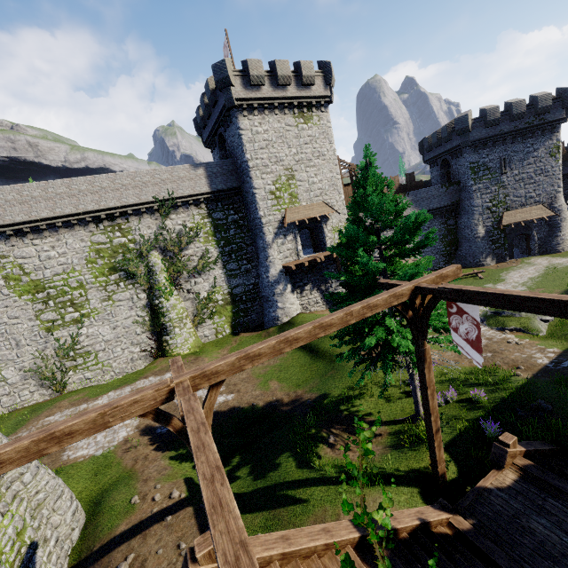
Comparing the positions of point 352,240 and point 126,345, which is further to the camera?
point 126,345

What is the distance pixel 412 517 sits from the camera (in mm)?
6320

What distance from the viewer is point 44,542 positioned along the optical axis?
9.45 m

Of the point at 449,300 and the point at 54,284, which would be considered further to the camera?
the point at 54,284

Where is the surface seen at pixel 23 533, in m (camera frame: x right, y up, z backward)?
(-8.16, -7.83, -8.90)

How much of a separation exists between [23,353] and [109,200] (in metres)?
13.4

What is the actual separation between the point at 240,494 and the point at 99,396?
15308mm

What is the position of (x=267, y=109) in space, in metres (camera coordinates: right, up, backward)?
(-1.45, 15.42, -25.11)

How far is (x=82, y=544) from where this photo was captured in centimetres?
1047

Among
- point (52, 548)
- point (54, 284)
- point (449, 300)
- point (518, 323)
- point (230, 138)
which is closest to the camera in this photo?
point (449, 300)

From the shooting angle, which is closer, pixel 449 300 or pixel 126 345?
pixel 449 300

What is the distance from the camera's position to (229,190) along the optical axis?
26844mm

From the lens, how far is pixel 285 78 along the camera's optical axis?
2461 cm

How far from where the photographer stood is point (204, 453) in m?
3.14

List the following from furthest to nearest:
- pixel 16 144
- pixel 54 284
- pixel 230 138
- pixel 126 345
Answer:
1. pixel 16 144
2. pixel 230 138
3. pixel 126 345
4. pixel 54 284

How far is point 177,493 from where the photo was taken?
1118 centimetres

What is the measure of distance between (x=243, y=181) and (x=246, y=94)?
6865mm

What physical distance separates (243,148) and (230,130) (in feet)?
9.08

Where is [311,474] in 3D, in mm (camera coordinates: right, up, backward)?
(975, -6855, -10227)

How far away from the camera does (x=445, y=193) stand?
34.1m

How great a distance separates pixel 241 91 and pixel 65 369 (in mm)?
26856

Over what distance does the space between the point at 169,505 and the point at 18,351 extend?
1941 centimetres

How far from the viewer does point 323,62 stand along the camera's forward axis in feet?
86.6
